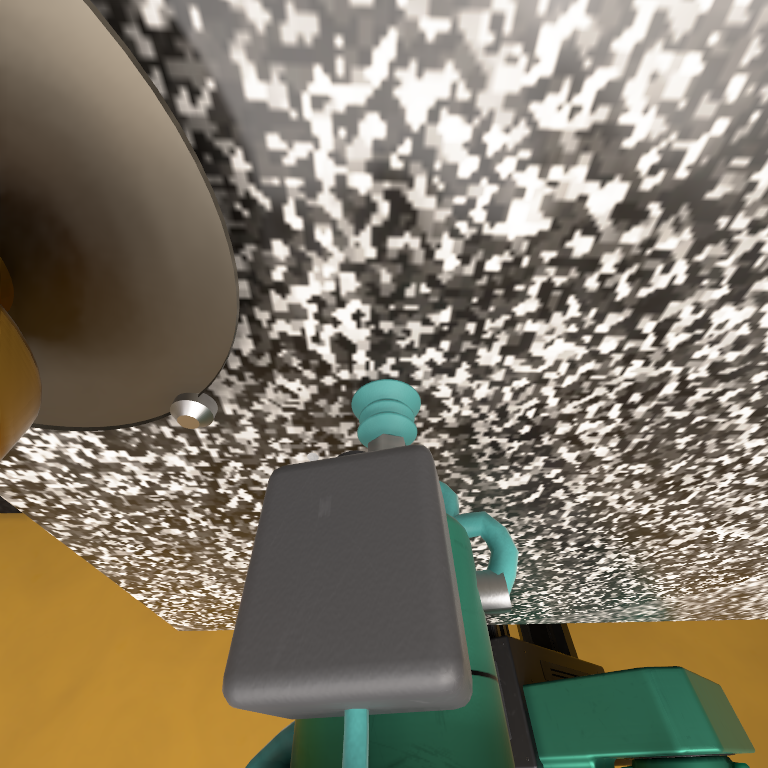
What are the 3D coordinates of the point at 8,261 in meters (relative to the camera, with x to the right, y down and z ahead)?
(-0.081, -0.027, 0.079)

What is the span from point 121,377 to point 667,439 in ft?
0.647

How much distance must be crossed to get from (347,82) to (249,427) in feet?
0.361

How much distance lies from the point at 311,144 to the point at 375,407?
74 mm

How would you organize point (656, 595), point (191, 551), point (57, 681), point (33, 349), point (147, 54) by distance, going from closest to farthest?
1. point (147, 54)
2. point (33, 349)
3. point (191, 551)
4. point (656, 595)
5. point (57, 681)

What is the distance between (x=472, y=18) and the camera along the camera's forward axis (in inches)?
2.54

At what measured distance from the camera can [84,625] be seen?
4.896 ft

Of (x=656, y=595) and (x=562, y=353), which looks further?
(x=656, y=595)

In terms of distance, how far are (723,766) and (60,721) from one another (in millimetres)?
1904

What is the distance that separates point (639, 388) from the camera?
0.129 meters

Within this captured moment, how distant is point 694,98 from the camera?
0.240 feet

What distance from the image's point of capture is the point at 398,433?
0.118 m

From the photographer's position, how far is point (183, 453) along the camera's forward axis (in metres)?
0.149

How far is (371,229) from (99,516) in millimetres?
196

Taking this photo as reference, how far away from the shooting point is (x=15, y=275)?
0.267 feet

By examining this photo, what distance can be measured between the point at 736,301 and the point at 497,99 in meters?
0.092

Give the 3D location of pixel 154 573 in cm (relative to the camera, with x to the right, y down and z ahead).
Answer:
(-14.7, 12.1, 23.4)

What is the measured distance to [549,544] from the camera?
0.718 feet

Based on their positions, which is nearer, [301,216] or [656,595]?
[301,216]

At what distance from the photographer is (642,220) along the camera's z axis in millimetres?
89

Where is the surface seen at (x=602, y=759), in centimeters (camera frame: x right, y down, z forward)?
(31.8, 54.7, 53.2)

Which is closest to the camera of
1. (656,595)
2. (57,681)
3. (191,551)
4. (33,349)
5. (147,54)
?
(147,54)
